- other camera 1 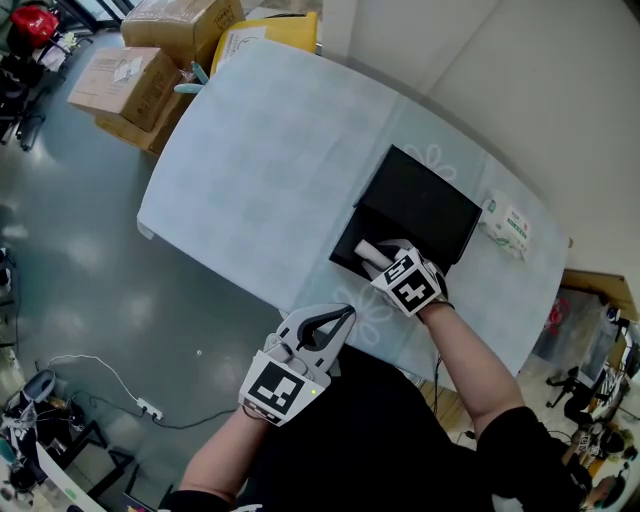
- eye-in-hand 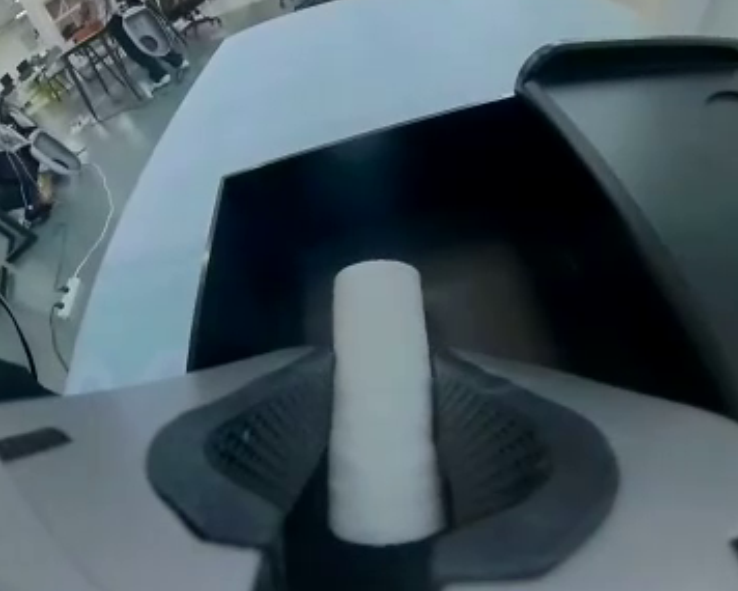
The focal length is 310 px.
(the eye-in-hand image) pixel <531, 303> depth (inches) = 5.5
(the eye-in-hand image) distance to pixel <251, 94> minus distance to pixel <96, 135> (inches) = -76.1
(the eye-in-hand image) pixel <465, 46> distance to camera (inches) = 9.2
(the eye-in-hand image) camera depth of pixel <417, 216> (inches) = 6.2
